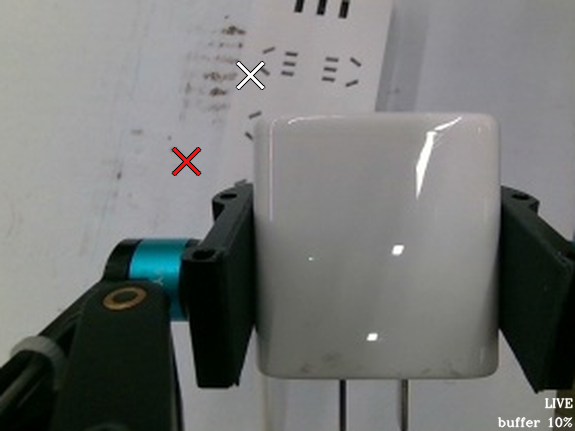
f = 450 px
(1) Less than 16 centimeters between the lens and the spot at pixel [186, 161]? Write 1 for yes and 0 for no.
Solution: 0
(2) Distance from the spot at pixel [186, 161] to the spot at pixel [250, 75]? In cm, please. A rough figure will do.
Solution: approx. 7 centimeters
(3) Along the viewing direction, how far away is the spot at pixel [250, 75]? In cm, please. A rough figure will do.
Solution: approx. 27 centimeters
